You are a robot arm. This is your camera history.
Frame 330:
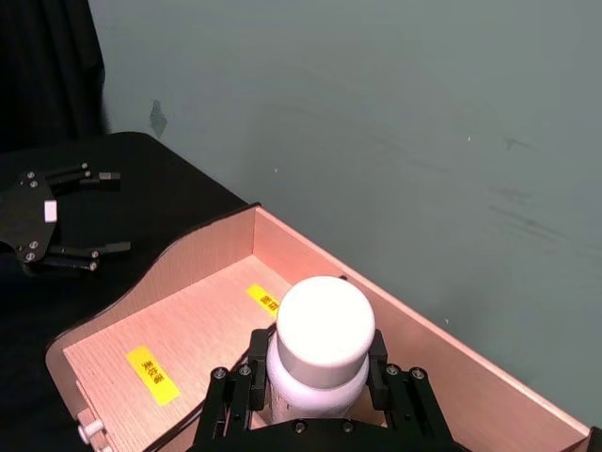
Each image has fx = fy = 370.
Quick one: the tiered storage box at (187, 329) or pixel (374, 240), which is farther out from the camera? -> It's pixel (374, 240).
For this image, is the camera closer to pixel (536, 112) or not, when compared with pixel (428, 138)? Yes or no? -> yes
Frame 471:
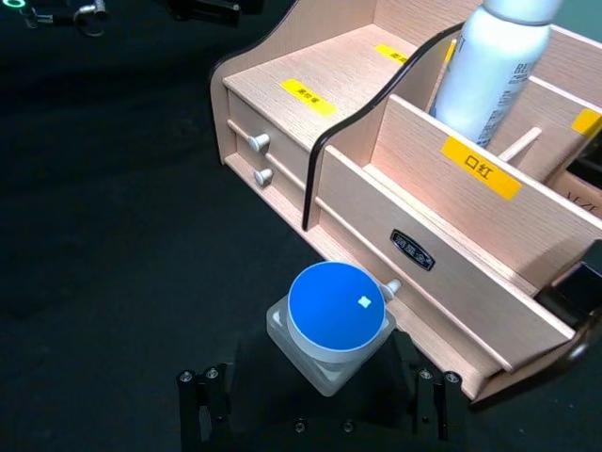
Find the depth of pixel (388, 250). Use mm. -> Roughly 232 millimetres from the viewpoint.
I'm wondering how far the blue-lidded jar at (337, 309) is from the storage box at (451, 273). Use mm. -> Looks like 65 millimetres.
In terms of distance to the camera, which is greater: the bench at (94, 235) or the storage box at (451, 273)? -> Farther: the bench
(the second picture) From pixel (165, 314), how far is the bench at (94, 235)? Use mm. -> It comes to 92 millimetres.
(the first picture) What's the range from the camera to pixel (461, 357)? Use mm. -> Around 227 millimetres.
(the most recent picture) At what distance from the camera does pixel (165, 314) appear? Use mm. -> Roughly 251 millimetres.
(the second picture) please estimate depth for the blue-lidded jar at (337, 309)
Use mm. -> The blue-lidded jar at (337, 309) sits about 199 millimetres away.
